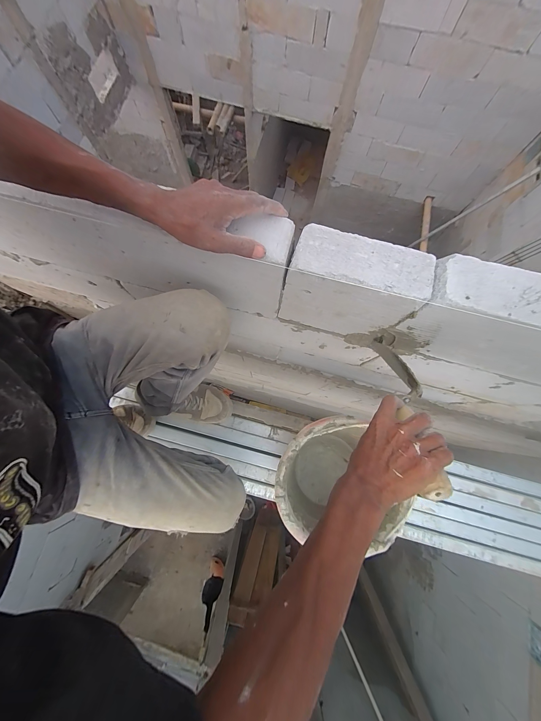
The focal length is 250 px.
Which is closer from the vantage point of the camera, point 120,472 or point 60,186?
point 60,186

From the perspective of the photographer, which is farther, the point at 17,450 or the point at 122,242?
the point at 122,242

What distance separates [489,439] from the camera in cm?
160.6

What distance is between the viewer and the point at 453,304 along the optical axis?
0.325 meters

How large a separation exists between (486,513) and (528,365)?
55.1cm

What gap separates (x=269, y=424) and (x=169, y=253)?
1.797ft

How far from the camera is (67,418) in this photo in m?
0.408

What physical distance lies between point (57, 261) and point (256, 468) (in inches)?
27.23

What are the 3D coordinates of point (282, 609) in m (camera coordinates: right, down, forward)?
(0.010, 0.203, 0.206)

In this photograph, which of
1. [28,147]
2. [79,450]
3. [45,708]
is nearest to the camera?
[45,708]

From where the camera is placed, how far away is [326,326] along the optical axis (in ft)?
1.658

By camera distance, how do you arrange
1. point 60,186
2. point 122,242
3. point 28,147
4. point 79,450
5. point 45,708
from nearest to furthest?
point 45,708 < point 28,147 < point 60,186 < point 122,242 < point 79,450

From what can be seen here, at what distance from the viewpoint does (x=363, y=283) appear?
0.332 m

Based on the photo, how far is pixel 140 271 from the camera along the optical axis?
46.1cm

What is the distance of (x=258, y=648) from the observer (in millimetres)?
185

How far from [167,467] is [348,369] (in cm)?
55.6

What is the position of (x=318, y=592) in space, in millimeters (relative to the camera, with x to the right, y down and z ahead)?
(40, 193, 210)

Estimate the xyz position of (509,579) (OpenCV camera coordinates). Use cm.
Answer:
(170.7, 156.6, 180.5)

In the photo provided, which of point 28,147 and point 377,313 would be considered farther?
point 377,313

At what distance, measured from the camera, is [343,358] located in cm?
67.5

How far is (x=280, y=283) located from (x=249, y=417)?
1.609ft

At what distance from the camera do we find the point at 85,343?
40.4cm

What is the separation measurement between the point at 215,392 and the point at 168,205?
0.531 meters
